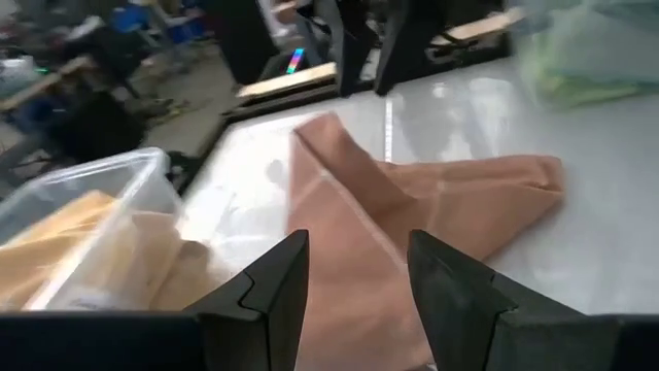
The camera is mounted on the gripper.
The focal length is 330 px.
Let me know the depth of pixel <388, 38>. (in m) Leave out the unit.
0.234
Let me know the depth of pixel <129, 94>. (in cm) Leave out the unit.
386.1
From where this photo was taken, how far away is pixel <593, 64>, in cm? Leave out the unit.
32.0
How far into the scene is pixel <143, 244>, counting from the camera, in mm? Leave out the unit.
265
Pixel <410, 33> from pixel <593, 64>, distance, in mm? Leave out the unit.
219
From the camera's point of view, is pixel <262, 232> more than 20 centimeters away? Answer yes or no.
yes
